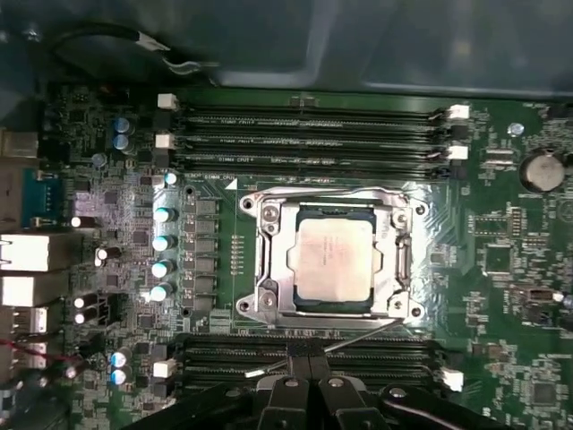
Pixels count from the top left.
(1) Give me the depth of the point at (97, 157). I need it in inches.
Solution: 7.5 inches
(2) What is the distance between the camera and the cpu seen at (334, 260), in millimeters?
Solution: 186 millimeters
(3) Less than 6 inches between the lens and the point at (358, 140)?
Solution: Nope
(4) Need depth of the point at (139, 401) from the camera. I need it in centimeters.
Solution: 19.3 centimeters
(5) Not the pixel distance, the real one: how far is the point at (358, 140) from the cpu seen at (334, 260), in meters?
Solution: 0.066 meters
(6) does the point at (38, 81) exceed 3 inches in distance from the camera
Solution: Yep
